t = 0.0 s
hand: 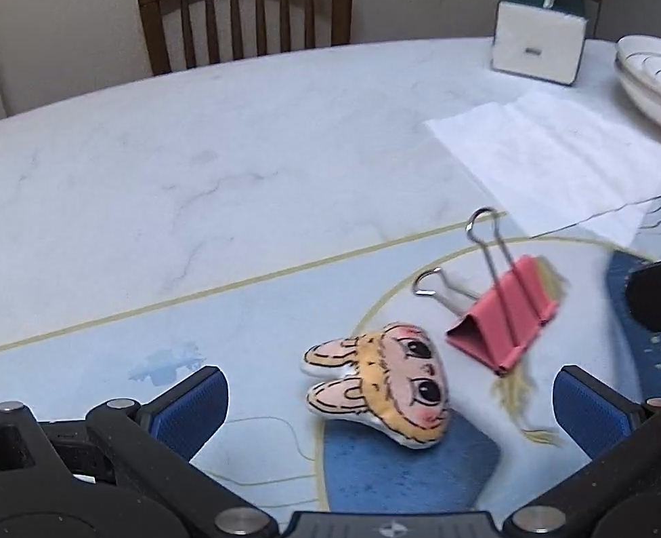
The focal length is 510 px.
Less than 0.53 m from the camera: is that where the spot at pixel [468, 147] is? Yes
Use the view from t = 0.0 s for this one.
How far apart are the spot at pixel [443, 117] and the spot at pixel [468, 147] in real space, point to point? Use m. About 0.051 m
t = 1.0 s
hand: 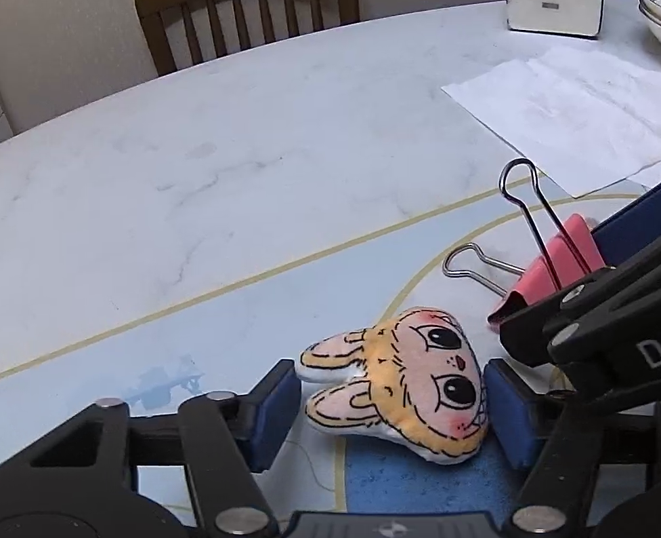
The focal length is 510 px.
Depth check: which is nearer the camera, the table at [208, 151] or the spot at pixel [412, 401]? The spot at pixel [412, 401]
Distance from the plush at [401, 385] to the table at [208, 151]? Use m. About 0.234 m
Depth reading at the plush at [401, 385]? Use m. About 0.138 m
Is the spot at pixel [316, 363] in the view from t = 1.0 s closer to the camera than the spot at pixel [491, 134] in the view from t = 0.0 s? Yes
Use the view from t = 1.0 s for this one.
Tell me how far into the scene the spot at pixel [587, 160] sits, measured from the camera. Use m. About 0.247 m
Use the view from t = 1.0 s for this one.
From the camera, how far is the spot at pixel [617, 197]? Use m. About 0.225 m
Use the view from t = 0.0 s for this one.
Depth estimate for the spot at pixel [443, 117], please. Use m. About 0.386 m
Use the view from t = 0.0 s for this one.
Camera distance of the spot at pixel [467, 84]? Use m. About 0.433 m
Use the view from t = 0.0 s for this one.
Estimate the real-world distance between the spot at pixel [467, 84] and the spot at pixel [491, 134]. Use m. About 0.102 m
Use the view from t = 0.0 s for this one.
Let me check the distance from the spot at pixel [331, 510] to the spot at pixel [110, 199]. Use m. About 0.249 m
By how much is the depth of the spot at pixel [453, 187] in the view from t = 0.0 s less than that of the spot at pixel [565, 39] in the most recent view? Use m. 0.064 m
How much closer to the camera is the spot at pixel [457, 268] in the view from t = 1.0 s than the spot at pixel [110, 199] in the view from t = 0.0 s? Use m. 0.111 m
